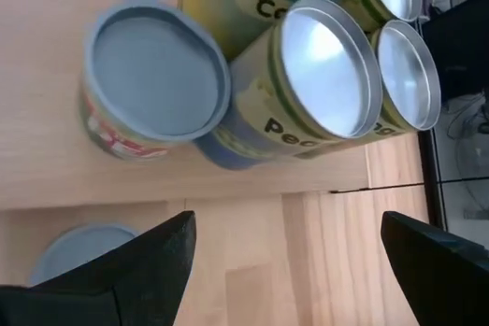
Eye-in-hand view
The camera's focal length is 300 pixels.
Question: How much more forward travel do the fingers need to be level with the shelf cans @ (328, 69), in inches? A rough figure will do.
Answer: 2

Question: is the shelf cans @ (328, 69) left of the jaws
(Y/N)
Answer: N.

